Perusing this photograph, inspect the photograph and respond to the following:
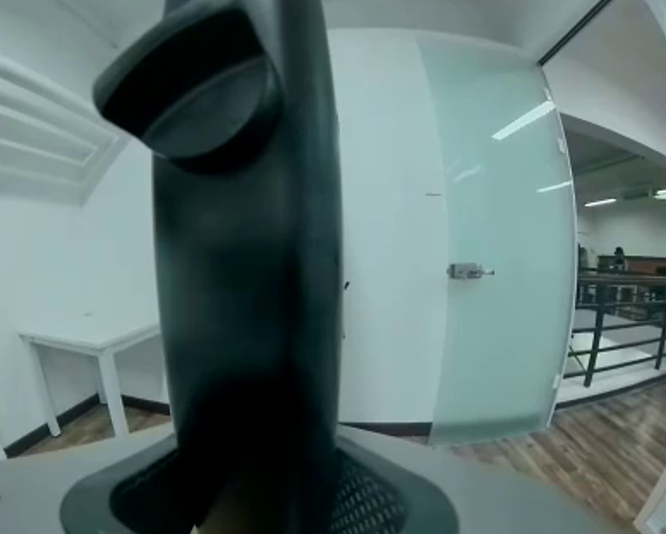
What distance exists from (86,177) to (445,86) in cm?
249.5

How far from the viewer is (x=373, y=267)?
1.41 meters

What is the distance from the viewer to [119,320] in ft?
3.99

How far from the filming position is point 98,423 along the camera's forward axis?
3.707ft

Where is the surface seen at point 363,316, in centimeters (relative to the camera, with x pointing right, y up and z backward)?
(16.7, -26.6, -142.2)

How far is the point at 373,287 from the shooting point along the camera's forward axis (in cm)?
141.8

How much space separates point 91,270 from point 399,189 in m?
2.11

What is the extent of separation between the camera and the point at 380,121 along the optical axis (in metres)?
1.40

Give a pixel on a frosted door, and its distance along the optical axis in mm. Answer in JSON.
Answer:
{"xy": [493, 251], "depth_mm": 1407}

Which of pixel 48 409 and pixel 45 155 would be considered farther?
pixel 45 155

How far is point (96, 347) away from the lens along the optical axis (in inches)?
31.01

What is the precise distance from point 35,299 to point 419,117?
2575mm

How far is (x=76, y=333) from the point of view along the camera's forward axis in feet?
2.91

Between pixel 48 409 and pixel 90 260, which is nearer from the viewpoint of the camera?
pixel 48 409

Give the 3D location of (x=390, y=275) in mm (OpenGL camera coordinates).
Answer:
(305, -43, -1416)

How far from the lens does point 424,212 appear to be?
1.41m

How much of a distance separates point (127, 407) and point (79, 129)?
6.976 ft
